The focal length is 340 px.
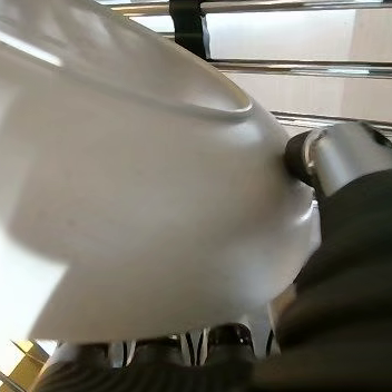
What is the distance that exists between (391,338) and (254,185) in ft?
0.159

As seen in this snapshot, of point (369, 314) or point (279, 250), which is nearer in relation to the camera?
point (369, 314)

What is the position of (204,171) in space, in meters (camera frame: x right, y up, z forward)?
(0.002, 0.006, 0.082)

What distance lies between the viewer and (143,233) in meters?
0.075

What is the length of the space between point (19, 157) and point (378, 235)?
6.6cm

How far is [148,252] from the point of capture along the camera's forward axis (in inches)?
2.98

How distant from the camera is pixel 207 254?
81 millimetres

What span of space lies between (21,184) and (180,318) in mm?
45

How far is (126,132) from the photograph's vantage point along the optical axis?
2.94 inches

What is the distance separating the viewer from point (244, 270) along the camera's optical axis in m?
0.086

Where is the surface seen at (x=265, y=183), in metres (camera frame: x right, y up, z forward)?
(0.018, 0.003, 0.090)

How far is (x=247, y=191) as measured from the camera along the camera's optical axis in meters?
0.087

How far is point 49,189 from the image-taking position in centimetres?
6.8

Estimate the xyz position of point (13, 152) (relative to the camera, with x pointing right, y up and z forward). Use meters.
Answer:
(-0.035, 0.008, 0.066)

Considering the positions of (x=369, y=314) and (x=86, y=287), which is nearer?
(x=369, y=314)

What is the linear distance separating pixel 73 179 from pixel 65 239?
0.012 m

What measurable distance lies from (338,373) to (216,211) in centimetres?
4.4

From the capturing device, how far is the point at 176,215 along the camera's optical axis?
0.257ft

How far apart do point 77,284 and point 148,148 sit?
1.28 inches

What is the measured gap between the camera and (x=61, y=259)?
0.069m
